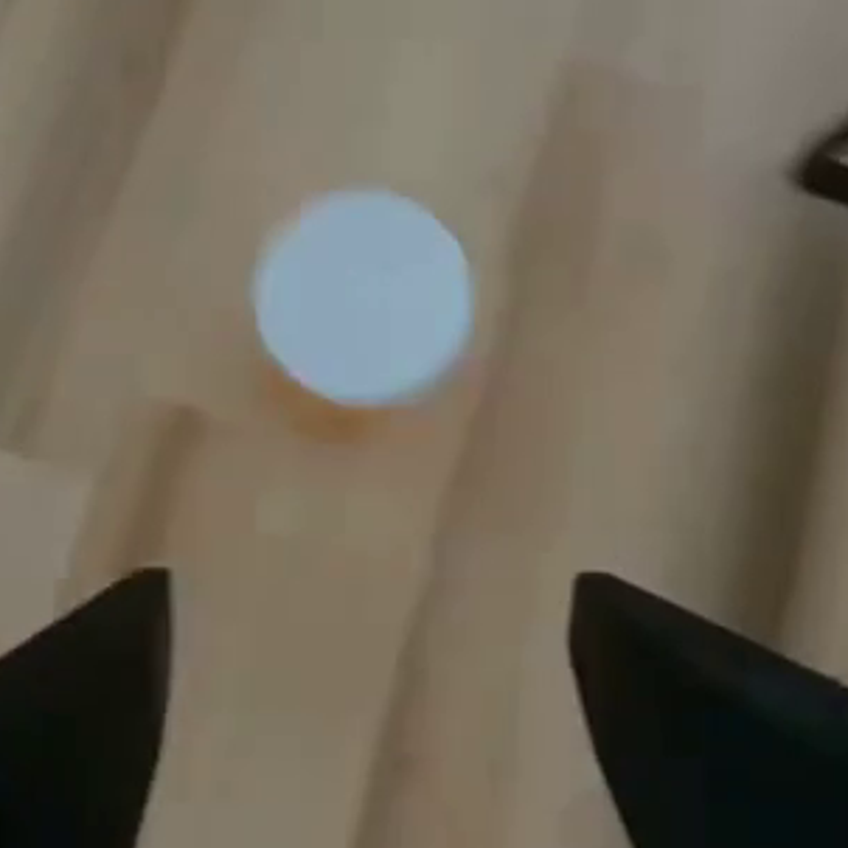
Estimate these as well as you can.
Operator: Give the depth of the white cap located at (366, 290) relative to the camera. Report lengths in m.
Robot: Looks like 0.187 m.
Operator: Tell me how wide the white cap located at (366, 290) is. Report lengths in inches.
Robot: 1.8 in wide.
